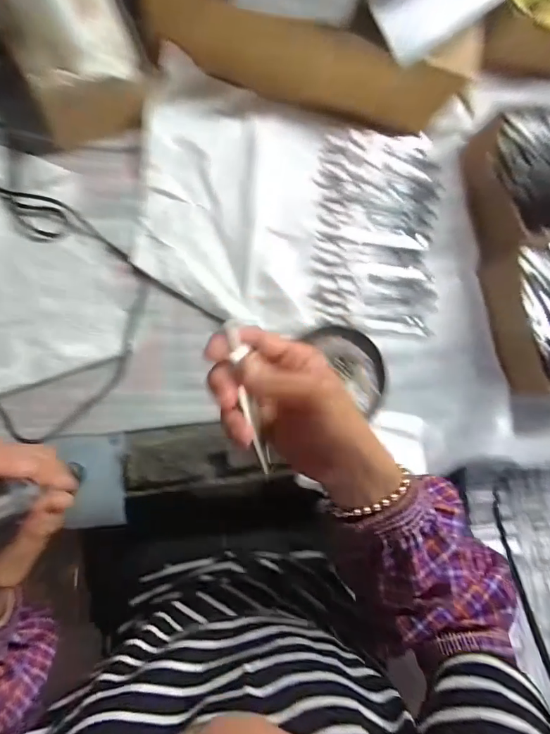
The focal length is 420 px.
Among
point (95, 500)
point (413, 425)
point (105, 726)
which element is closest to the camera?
point (105, 726)

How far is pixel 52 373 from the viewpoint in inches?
15.21

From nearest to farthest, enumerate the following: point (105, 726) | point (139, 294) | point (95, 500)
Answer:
point (105, 726) < point (95, 500) < point (139, 294)

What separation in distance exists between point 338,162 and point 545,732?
497 mm

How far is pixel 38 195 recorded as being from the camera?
0.41 metres

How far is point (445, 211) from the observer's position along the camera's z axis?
52.2cm

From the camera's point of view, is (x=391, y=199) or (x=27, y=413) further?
(x=391, y=199)

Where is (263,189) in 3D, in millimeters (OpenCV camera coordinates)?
(-16, -210, 490)

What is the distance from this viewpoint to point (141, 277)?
43.5 centimetres

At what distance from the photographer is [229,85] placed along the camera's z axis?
46.2 centimetres

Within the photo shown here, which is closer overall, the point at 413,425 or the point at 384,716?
the point at 384,716

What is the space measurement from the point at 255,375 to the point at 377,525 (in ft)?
0.47

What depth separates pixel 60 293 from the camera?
1.375 ft

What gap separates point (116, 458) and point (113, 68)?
0.38m

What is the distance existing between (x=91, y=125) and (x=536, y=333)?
499 mm

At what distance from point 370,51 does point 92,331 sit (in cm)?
39.4

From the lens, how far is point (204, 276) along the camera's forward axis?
44.9 cm

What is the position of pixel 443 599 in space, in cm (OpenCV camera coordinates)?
(11.9, 16.7, 32.0)

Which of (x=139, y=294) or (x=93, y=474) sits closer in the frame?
(x=93, y=474)

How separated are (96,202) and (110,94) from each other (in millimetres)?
103

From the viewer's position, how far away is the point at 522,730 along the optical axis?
0.25 metres

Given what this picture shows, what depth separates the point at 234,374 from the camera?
24.6cm

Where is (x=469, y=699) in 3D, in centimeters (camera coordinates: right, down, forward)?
(11.4, 19.7, 26.7)
